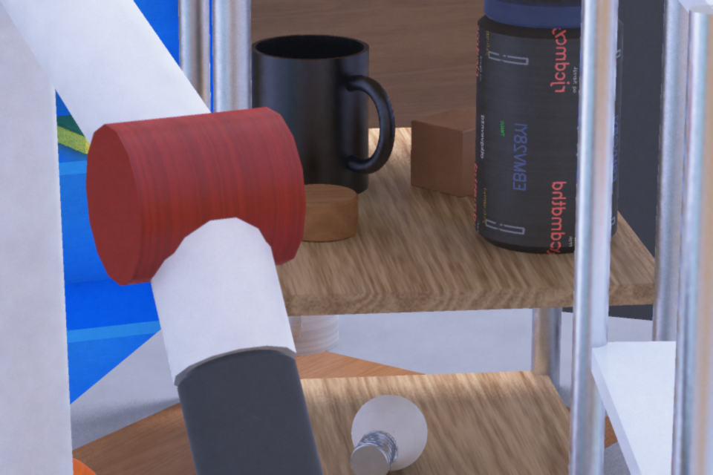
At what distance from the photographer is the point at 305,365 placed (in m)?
1.963

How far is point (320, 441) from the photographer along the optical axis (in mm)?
1777

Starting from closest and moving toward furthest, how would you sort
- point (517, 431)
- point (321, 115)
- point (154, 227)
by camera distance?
1. point (154, 227)
2. point (321, 115)
3. point (517, 431)

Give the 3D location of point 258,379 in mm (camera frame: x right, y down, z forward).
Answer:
(-35, 51, 957)

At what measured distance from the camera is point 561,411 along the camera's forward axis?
72.24 inches

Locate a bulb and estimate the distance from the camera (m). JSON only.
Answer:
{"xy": [387, 436], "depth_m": 1.689}

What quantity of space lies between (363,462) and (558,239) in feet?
0.707

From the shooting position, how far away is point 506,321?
206.4 cm

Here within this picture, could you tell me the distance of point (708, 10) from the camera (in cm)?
94.0

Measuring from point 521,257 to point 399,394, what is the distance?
0.332 meters

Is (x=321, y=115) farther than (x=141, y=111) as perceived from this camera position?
Yes

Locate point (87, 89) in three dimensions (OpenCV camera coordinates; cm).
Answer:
(-10.4, -5.7, 103.4)

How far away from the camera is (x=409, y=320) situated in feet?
6.774

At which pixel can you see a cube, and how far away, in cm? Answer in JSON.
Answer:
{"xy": [444, 152], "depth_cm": 168.2}

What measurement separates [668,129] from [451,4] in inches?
117.84

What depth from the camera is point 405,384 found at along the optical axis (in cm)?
188.6

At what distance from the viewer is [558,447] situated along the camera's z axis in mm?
1768

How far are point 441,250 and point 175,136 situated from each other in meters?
0.603

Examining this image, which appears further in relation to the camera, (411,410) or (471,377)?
(471,377)
